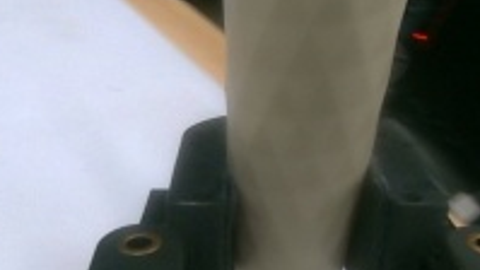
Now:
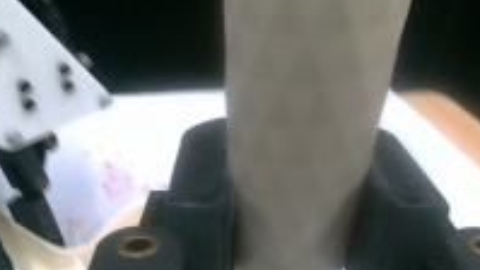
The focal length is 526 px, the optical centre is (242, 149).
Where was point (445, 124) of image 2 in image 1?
[172, 27]
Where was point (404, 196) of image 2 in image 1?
on the gripper
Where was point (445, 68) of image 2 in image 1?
out of view
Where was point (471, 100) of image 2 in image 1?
hidden
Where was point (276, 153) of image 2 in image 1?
moved
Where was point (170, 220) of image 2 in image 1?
on the gripper
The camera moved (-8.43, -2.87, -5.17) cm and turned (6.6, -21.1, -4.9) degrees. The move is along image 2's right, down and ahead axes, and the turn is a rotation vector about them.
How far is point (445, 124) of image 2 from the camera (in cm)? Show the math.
Match in image 1: (172, 27)
Lens distortion: small
With the camera's turn undone = (172, 27) rotated by (-6.6, 21.1, 4.9) degrees = (376, 91)
Disparity in x = 376 - 445 = -69 px
Pixels from centre = 376 - 242 = 134 px
Depth = (focal length × move right - pixels from centre × move ahead) / disparity = (526 × (-8.43) - 134 × (-5.17)) / (-69) = (-4434.18 - (-692.78)) / (-69) = -3741.4 / (-69) = 54.2 cm
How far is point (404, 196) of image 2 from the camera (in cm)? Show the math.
Match in image 1: it moves with the camera, so can't triangulate
Depth by eye ≈ 7.9 cm
